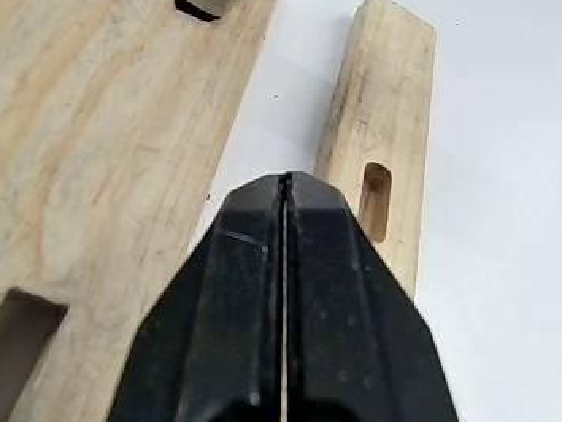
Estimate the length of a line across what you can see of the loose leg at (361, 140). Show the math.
Actual span ≈ 3.8 cm
Edges: (322, 137), (426, 147)
Span in the image = √((426 − 322)² + (147 − 137)²) = 104 px
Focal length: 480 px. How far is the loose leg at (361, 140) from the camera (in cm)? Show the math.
Depth = focal length × actual span ÷ span in the image = 480 × 3.8 ÷ 104 = 17.5 cm
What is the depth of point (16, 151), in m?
0.117
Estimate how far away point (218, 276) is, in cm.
6.6
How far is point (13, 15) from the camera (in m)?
0.135
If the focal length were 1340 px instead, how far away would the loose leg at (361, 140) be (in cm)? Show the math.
Depth = focal length × actual span ÷ span in the image = 1340 × 3.8 ÷ 104 = 49.0 cm
